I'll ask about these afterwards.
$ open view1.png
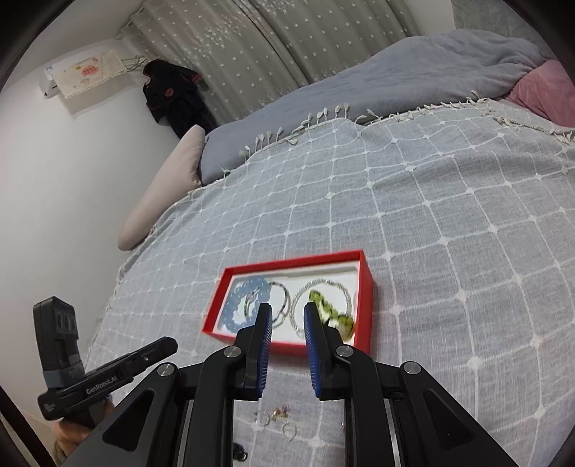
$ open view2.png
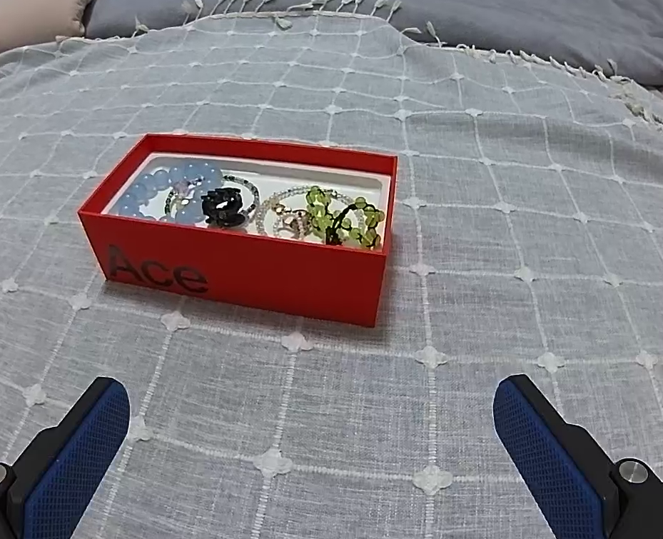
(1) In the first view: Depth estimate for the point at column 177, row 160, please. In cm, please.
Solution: 81.5
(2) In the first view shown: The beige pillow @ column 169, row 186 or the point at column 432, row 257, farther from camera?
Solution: beige pillow @ column 169, row 186
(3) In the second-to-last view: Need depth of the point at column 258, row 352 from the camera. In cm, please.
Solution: 8.0
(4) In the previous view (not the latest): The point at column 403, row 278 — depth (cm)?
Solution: 21.5
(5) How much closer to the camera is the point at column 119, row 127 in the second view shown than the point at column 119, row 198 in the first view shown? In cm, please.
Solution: 91.3
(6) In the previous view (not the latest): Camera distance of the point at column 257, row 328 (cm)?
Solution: 9.7
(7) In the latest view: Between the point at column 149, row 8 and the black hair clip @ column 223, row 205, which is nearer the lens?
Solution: black hair clip @ column 223, row 205
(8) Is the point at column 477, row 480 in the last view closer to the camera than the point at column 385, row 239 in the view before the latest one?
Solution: Yes.
